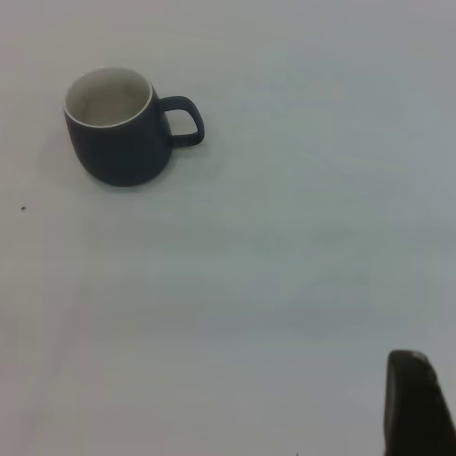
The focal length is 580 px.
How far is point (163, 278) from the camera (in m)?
0.523
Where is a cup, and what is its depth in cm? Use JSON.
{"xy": [122, 138], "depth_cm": 51.9}
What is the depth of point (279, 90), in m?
0.648
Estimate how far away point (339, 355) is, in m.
0.485
